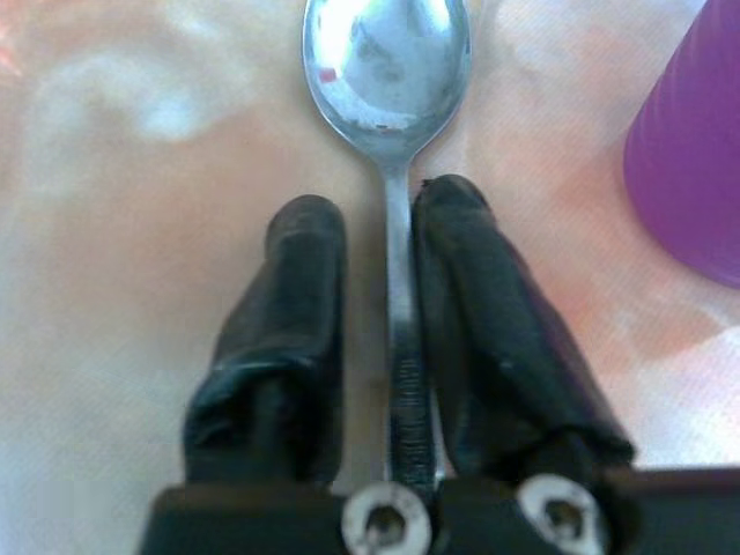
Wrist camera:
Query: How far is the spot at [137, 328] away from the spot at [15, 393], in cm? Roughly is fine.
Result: 3 cm
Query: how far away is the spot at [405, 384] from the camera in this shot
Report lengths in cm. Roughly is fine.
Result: 8 cm
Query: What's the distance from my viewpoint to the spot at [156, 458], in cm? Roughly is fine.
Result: 9 cm
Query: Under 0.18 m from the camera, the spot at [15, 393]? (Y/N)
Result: Y
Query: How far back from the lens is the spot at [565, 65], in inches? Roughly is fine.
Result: 5 in
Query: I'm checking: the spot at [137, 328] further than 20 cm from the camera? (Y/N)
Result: N
